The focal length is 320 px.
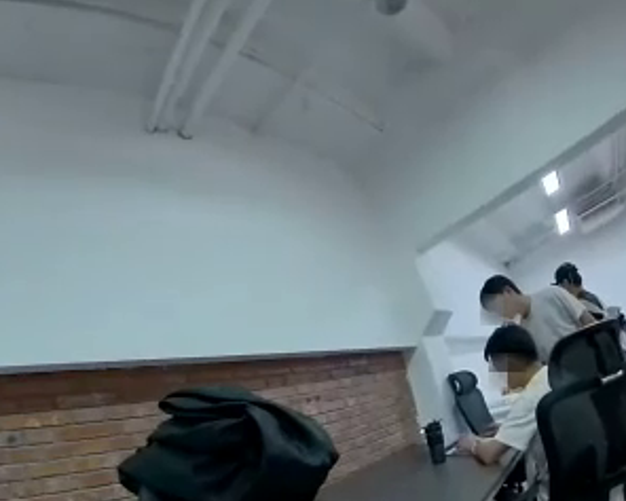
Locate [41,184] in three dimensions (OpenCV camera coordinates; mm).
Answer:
(-1049, -347, 1014)

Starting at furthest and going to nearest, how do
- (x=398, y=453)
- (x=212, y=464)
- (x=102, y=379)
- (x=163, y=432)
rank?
(x=398, y=453), (x=102, y=379), (x=163, y=432), (x=212, y=464)

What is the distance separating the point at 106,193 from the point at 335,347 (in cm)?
136.1

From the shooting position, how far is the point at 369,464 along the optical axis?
1.631 metres

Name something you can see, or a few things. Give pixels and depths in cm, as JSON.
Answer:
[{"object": "clothing", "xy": [235, 451], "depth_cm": 38.9}]

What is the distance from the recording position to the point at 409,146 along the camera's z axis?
9.245 ft

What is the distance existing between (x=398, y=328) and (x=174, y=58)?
207.6 centimetres

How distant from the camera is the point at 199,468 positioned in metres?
0.379

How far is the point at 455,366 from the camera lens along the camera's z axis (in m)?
2.584

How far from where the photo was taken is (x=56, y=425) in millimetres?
684

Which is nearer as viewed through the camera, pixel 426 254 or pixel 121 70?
pixel 121 70

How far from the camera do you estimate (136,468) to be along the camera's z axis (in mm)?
386

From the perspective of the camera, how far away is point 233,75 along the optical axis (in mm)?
1961

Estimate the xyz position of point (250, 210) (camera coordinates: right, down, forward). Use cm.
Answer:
(-33.4, -23.0, 181.4)

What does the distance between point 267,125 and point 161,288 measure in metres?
1.615

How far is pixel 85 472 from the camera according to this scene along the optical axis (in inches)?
26.40

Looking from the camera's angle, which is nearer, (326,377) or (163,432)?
(163,432)

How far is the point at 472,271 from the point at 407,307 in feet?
7.198
